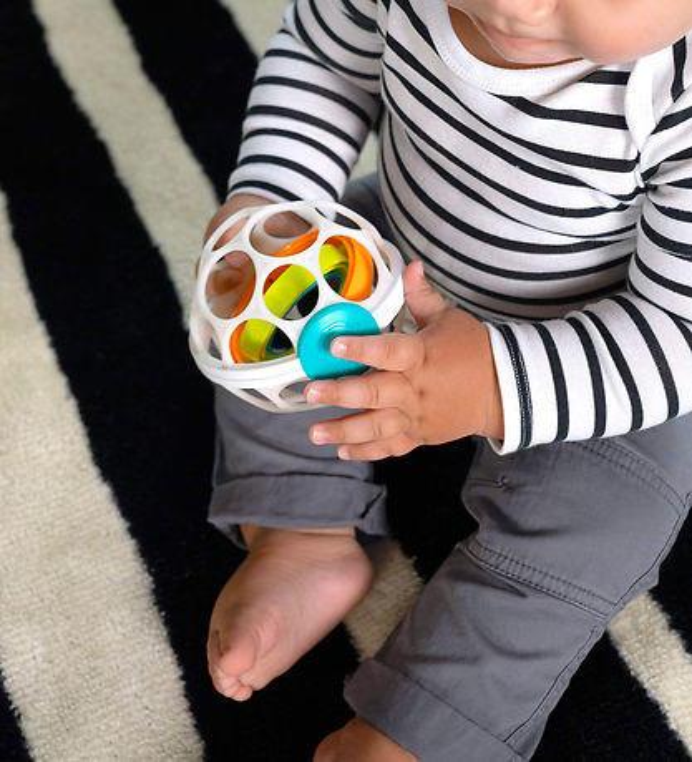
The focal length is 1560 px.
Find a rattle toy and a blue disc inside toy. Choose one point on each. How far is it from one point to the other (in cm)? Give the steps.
Rattle toy: at (289, 301), depth ≈ 70.6 cm
Blue disc inside toy: at (326, 337), depth ≈ 68.2 cm
Difference across the image ≈ 2.4 cm
Depth difference = 70.6 - 68.2 = 2.4 cm
Straight-line distance = √(difference across the image² + depth difference²) = √(2.4² + 2.4²) = 3.4 cm
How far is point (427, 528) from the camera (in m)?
0.87
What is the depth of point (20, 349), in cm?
94.5
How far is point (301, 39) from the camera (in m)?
0.84
